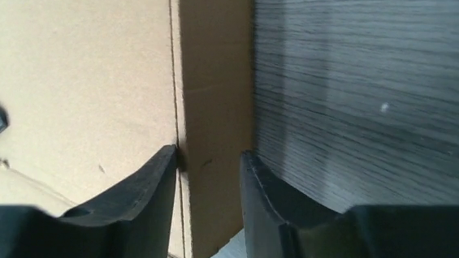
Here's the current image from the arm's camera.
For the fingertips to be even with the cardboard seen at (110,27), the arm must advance 2.2 inches.
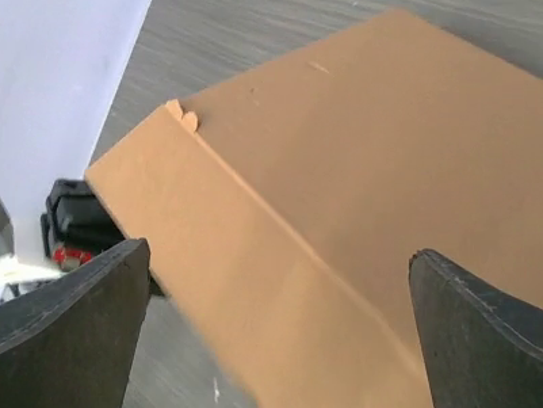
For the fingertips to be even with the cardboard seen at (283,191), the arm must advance 2.8 inches.
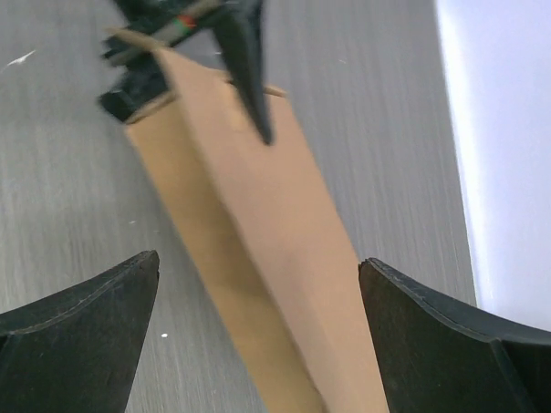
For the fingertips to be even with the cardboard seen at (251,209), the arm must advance 1.9 inches.
